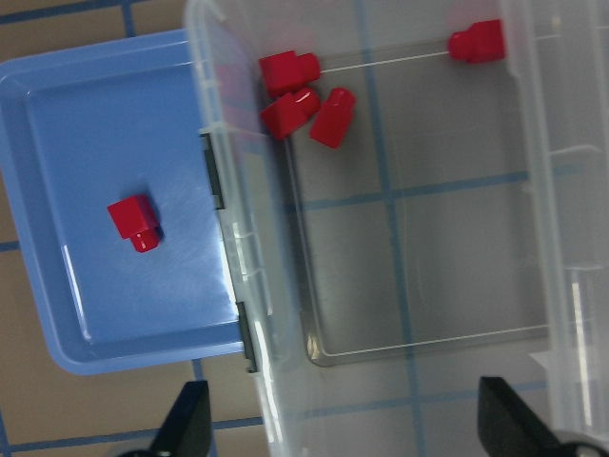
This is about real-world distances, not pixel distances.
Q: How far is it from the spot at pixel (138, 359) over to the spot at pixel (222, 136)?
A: 29.4 cm
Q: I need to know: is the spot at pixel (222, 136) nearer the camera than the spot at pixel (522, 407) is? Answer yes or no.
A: no
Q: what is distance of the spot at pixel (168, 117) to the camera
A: 46.3 cm
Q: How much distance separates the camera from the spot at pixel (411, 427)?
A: 50.1 cm
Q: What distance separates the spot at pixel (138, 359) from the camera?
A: 47.6 cm
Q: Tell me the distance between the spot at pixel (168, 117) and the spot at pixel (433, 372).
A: 40.0 cm
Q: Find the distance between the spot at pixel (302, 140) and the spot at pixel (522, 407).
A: 37.5 cm
